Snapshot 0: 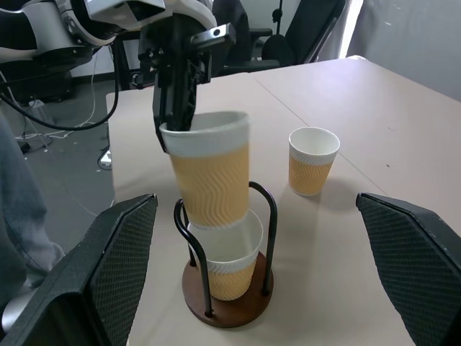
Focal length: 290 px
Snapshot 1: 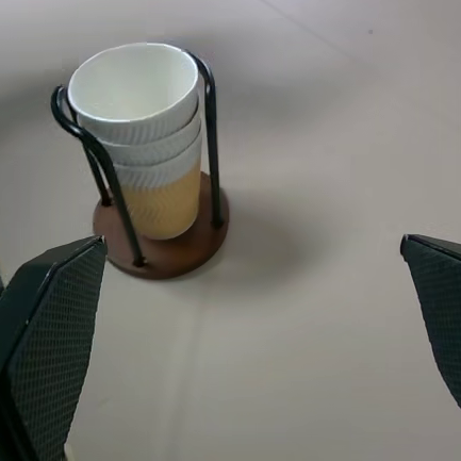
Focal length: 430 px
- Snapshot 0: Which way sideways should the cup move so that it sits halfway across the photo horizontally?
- Left.
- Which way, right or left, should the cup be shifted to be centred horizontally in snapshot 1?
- Right.
